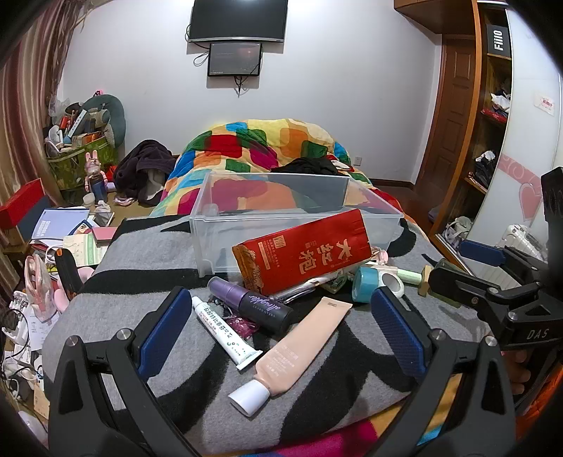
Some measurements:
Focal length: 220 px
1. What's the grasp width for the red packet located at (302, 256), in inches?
Around 2.1 in, I'd say.
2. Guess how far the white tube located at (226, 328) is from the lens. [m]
It's about 0.163 m away.
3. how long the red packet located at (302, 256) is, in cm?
Estimated 13.4 cm.
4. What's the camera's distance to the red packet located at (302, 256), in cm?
Roughly 21.0 cm from the viewpoint.
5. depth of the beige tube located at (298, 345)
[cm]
Close to 15.6 cm.
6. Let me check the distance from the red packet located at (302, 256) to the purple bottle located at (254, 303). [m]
roughly 0.066 m
